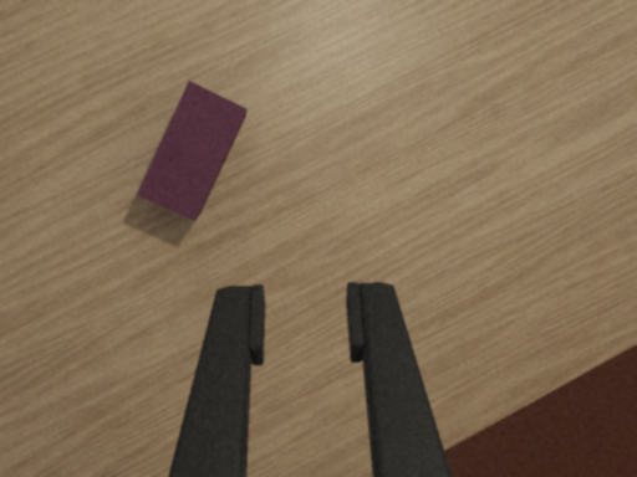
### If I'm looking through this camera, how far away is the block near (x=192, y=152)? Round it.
approx. 15 inches

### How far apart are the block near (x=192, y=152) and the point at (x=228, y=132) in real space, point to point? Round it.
approx. 1 inch

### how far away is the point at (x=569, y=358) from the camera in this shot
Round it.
approx. 20 inches

